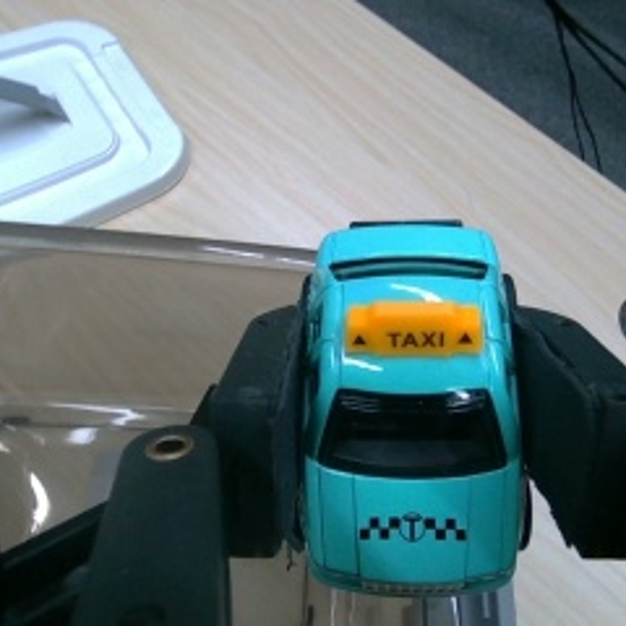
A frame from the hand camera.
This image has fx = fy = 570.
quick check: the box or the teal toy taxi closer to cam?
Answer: the teal toy taxi
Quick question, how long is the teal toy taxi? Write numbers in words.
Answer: six centimetres
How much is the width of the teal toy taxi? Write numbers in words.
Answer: three centimetres
